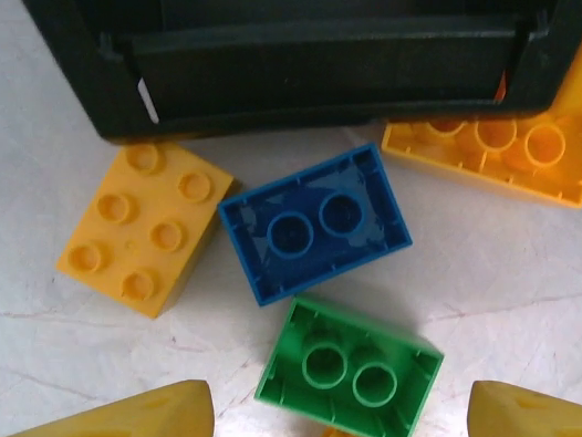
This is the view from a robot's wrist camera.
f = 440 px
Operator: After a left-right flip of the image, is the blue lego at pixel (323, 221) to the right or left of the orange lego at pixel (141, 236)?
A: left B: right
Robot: A
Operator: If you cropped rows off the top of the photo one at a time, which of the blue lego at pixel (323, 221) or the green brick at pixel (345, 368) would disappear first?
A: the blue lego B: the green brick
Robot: A
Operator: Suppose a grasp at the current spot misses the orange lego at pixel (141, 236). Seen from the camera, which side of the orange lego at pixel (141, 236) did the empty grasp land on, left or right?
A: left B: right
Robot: B
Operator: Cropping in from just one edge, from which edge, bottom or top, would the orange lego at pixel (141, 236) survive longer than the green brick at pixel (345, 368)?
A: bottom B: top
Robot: A
